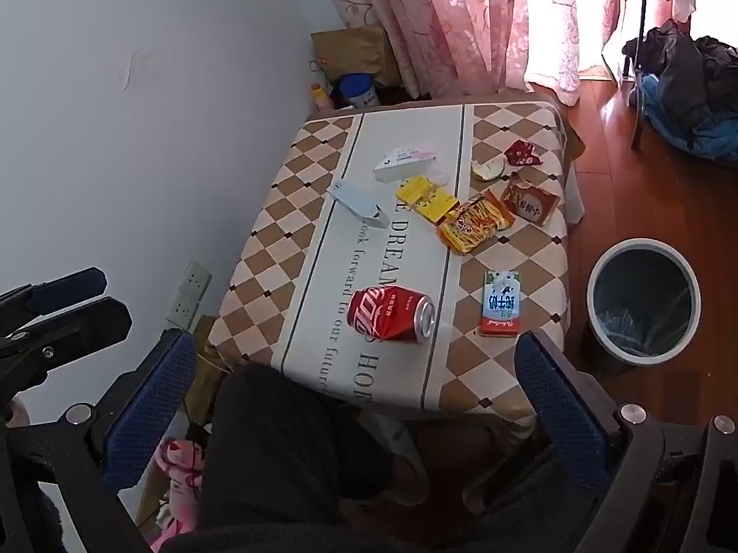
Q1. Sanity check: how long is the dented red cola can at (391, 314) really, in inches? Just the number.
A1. 4.6

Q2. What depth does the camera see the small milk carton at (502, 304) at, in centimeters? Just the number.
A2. 45.0

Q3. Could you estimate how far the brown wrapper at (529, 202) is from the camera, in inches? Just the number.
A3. 20.8

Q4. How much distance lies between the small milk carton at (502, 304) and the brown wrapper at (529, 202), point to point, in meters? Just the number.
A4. 0.171

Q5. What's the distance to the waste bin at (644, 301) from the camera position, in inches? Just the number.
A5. 26.2

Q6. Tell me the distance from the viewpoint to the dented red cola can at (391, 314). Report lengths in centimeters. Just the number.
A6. 49.3

